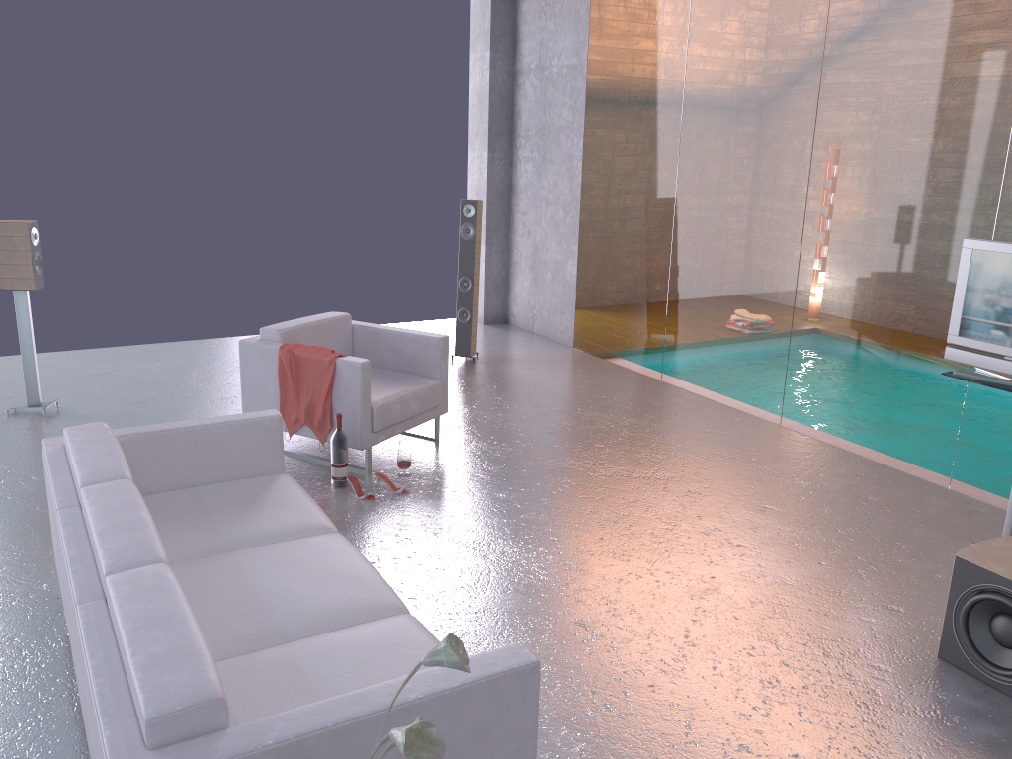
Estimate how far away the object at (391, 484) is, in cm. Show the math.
Opposite edges: (374, 472), (405, 494)
Real span ≈ 22.1 cm
Apparent span = √((405 − 374)² + (494 − 472)²) = 38 px
Focal length ≈ 880 px
Depth = focal length × real span ÷ apparent span = 880 × 22.1 ÷ 38 = 511.8 cm
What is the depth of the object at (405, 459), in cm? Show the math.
Opposite edges: (404, 438), (404, 476)
Real span ≈ 23.1 cm
Apparent span = 476 − 438 = 38 px
Depth = focal length × real span ÷ apparent span = 880 × 23.1 ÷ 38 = 534.9 cm
